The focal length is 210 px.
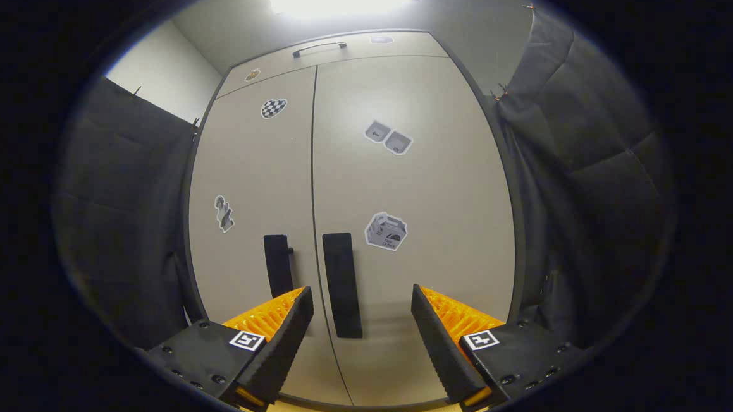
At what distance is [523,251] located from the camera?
7.85 inches

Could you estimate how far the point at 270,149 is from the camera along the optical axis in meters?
0.256

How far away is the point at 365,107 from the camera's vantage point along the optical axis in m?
0.252

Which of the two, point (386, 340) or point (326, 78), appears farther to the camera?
point (326, 78)

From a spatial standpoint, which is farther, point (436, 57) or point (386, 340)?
point (436, 57)

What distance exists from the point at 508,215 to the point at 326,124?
0.903 ft

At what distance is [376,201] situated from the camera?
0.229 meters

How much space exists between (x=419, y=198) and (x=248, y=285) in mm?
263

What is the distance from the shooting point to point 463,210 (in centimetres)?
21.8

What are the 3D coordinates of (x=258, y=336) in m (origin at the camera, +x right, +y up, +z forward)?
(-0.049, -0.069, 0.065)

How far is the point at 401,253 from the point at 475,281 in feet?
0.338

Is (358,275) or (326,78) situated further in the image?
(326,78)

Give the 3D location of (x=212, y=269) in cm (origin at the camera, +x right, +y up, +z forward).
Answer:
(-24.5, -11.6, 24.0)

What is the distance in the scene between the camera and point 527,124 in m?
0.236

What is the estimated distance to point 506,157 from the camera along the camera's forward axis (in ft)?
0.720

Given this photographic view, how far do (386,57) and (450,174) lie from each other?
10.58 inches

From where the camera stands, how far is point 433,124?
23.8cm

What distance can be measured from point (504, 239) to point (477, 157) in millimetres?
121

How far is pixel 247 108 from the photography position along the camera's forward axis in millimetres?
278

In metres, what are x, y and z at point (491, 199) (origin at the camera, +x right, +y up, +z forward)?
(0.153, 0.008, 0.216)

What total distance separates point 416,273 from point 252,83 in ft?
1.553
